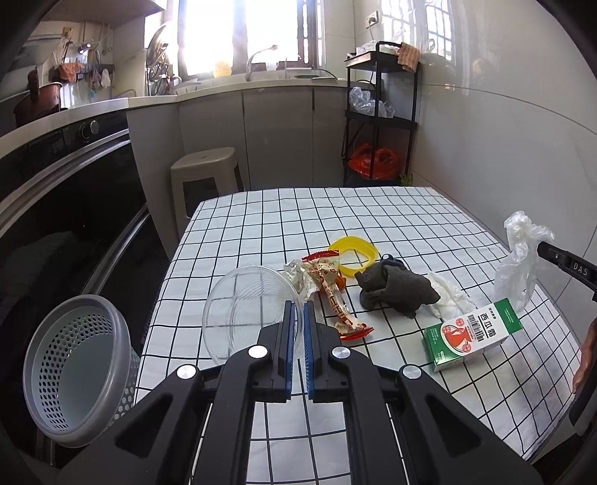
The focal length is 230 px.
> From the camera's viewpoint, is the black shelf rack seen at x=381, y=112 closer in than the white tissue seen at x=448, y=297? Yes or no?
No.
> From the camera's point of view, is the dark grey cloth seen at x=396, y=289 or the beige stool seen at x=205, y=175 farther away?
The beige stool.
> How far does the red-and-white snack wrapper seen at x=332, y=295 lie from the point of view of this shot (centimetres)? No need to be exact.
24 centimetres.
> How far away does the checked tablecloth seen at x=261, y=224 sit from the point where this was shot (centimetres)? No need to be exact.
45 centimetres.
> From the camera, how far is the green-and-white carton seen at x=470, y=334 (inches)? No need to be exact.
8 inches.
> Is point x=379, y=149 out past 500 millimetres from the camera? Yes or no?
Yes.
